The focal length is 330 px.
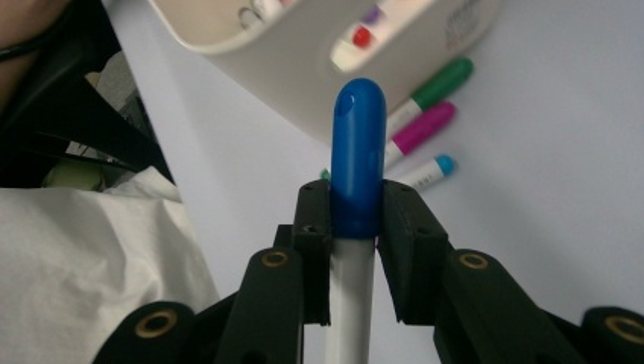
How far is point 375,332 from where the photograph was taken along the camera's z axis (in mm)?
224

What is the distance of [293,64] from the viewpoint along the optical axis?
0.498ft

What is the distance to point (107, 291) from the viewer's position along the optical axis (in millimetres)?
358

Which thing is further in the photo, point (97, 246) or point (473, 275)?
point (97, 246)

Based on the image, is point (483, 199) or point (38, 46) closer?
point (483, 199)

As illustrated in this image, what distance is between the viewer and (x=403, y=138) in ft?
0.769

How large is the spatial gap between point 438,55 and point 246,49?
0.453 ft

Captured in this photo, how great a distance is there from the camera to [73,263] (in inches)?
13.88

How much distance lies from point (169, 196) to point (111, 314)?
0.149 metres

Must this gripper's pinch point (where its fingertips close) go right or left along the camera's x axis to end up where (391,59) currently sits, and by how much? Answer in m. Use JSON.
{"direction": "right", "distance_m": 0.031}

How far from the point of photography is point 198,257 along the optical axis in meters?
0.379

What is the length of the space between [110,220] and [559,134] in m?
0.460

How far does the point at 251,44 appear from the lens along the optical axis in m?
0.130

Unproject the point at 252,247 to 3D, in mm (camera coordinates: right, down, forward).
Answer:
(-58, 56, 278)

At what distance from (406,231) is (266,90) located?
0.116m

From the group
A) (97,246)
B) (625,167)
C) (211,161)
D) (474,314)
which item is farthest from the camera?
(97,246)

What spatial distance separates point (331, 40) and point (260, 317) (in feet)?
0.427

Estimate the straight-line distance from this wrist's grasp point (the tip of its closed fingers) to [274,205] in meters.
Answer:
0.174

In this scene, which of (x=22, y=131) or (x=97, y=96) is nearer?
(x=22, y=131)

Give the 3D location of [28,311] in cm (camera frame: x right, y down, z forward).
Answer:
(-28.2, 12.5, 31.6)

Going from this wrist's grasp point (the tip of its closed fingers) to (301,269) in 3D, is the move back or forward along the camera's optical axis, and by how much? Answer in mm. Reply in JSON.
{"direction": "back", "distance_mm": 44}

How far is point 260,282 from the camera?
2.51 inches

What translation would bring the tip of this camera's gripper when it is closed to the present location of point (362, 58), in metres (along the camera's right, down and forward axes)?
(0.013, -0.073, 0.064)

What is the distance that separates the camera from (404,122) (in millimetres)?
238

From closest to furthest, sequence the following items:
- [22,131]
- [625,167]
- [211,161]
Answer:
[625,167] → [211,161] → [22,131]

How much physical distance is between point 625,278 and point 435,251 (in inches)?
7.06

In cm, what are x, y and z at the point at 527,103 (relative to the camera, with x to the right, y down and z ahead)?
(13.7, -5.2, 21.8)
